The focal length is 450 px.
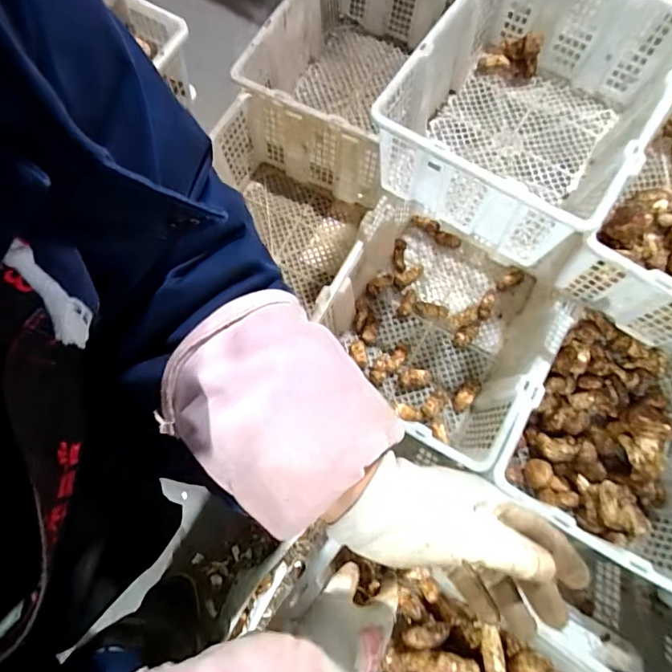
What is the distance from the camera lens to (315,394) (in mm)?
266

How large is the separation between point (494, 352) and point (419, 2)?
818 mm

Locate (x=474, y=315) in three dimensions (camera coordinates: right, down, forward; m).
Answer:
(0.279, -0.041, 0.914)

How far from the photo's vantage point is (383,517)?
0.875ft

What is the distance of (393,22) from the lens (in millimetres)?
1108

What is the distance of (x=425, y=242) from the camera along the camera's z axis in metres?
0.969

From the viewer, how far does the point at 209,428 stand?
0.900 feet

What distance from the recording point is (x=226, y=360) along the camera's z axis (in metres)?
0.271

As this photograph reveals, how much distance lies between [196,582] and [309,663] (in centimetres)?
51.1

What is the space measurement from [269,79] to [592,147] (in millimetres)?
691

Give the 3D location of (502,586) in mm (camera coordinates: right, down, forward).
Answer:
(115, 173, 308)

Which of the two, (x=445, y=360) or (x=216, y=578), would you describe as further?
(x=445, y=360)

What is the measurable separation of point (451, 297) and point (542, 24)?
20.74 inches

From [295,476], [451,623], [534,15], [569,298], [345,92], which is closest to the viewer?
[295,476]

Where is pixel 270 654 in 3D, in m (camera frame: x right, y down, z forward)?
(-0.050, 0.241, 0.334)

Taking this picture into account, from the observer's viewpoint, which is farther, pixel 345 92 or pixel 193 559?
pixel 345 92

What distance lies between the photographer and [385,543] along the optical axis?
0.266 meters

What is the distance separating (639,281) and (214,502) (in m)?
0.761

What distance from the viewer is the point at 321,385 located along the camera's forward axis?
0.270 m

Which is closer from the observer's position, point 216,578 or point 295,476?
point 295,476

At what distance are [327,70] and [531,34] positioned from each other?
19.13 inches

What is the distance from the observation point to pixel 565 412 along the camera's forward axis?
2.657 feet

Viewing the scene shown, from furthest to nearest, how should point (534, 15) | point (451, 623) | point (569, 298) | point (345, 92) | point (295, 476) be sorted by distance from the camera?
point (345, 92) → point (534, 15) → point (569, 298) → point (451, 623) → point (295, 476)
